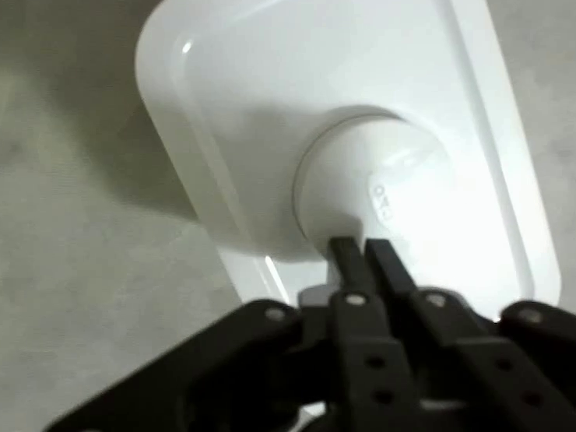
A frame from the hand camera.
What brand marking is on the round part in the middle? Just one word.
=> OXO
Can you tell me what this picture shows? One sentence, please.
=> A black robotic gripper reaches over a white, rounded rectangular container lid with a large round button, sitting on a mottled grey surface.
Give me the depth of the surface at 156,342. (Unit: m) A rough figure will do.
=> 0.37 m.
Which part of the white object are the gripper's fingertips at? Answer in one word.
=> Button
